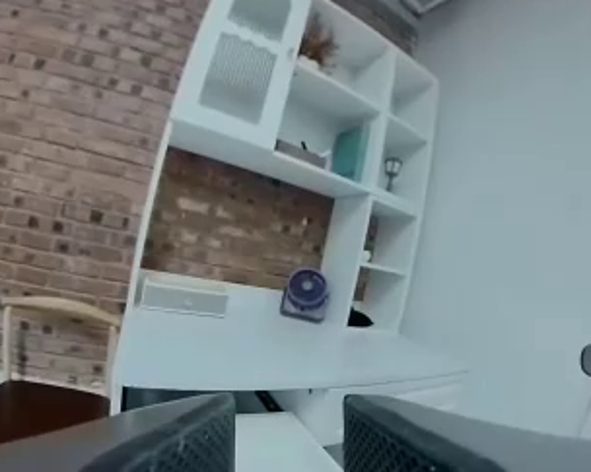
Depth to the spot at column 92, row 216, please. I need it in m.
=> 0.855 meters
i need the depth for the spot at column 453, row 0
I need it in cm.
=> 141.3 centimeters
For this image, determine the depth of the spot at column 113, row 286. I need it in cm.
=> 89.6 centimeters
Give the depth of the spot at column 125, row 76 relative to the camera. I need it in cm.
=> 87.5 centimeters
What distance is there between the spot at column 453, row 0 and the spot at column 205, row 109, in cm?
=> 178.3 centimeters
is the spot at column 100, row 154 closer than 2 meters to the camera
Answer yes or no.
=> yes
